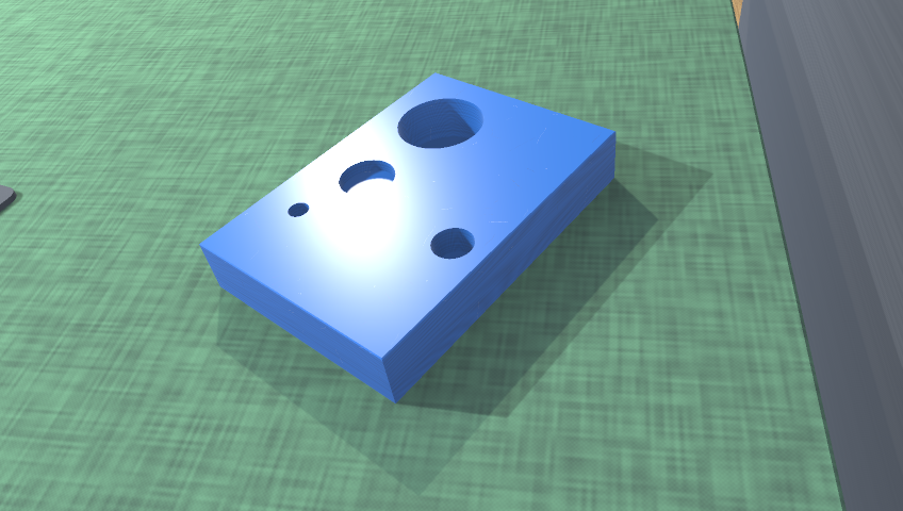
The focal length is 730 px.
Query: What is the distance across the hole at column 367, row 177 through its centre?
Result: around 2.9 cm
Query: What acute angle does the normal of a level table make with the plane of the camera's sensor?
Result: around 44 degrees
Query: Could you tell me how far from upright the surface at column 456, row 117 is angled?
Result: around 0 degrees
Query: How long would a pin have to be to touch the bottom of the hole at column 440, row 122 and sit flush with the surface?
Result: around 2.6 cm
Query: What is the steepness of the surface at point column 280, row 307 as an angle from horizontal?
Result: around 90 degrees
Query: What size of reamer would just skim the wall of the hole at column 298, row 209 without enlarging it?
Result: around 1.1 cm
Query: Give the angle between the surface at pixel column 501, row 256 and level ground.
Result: around 90 degrees
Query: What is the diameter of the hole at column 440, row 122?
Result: around 4.7 cm
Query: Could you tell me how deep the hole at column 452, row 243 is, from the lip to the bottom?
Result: around 1.5 cm
